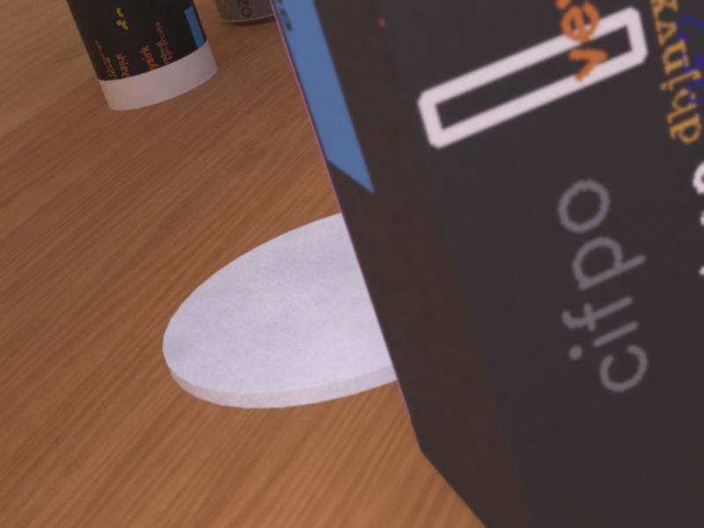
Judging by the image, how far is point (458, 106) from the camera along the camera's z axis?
160 millimetres

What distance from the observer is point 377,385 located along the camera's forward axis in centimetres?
27.5

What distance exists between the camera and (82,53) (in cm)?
80.1

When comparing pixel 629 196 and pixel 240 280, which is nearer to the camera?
pixel 629 196

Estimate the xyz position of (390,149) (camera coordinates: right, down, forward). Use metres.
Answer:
(0.005, -0.016, 0.175)

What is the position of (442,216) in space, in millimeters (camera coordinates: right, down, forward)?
(12, -6, 164)

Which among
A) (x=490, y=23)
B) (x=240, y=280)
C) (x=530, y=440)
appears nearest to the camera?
(x=490, y=23)

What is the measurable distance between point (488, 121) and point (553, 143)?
0.010 metres

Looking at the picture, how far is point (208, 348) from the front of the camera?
30.9 centimetres

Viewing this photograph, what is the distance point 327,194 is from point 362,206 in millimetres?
188

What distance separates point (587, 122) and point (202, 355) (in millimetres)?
161

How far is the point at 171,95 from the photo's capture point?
567mm

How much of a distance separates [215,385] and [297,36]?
0.114m

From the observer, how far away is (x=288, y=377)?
0.282m

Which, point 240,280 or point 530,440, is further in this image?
point 240,280

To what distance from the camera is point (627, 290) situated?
178mm

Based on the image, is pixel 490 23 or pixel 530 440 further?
pixel 530 440

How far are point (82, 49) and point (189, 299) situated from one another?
0.502m

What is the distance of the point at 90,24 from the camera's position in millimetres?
557

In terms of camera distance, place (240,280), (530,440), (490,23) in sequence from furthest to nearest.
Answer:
(240,280)
(530,440)
(490,23)

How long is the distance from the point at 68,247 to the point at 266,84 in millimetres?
150

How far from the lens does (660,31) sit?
0.547 ft

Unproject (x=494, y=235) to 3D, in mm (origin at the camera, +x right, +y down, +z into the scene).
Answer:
(19, -4, 168)
